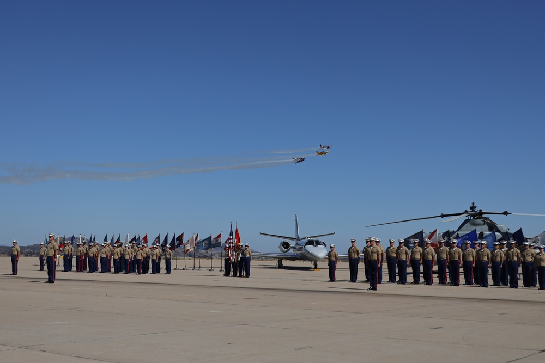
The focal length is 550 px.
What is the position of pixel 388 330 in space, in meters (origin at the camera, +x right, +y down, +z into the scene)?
(1.63, 2.09, 7.77)

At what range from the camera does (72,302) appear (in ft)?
38.2

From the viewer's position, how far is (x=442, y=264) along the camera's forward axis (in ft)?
68.7

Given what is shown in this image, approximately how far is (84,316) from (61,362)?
4034 mm

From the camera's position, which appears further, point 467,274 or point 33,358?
point 467,274

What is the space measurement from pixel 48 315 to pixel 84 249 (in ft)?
71.9

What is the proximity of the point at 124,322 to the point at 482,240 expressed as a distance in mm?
19792

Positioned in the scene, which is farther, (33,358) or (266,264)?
(266,264)

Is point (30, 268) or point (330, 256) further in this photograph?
point (30, 268)

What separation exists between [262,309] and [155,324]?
108 inches

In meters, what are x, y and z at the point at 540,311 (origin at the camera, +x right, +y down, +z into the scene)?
(5.16, 2.50, 10.65)

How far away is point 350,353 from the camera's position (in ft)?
19.6

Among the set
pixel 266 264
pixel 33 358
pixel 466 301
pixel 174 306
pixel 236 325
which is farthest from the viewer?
pixel 266 264

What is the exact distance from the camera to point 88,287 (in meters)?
16.5

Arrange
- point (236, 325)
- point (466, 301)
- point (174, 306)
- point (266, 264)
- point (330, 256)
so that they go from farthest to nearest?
point (266, 264) → point (330, 256) → point (466, 301) → point (174, 306) → point (236, 325)

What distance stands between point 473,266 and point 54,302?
15.4 meters

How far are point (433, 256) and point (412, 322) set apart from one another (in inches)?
505

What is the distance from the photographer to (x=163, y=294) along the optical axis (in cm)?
1405

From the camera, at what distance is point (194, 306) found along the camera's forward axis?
1092 cm

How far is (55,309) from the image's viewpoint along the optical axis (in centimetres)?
1010

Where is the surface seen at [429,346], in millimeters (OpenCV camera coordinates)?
(1822, 1920, 6434)

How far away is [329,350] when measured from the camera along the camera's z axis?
20.2ft

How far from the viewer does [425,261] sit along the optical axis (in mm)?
20625
